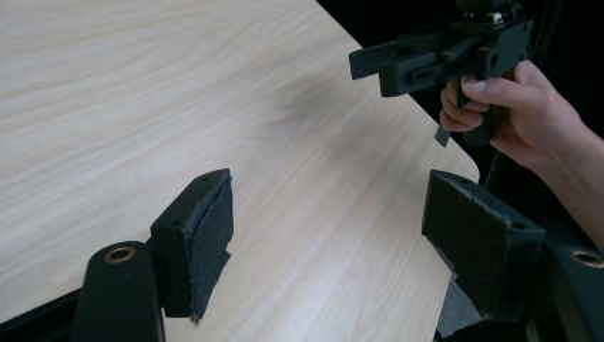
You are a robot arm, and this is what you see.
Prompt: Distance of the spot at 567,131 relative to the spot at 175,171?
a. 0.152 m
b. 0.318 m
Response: b. 0.318 m

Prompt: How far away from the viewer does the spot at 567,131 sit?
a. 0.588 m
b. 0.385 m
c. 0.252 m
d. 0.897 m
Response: c. 0.252 m

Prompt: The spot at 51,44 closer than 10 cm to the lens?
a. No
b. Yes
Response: a. No

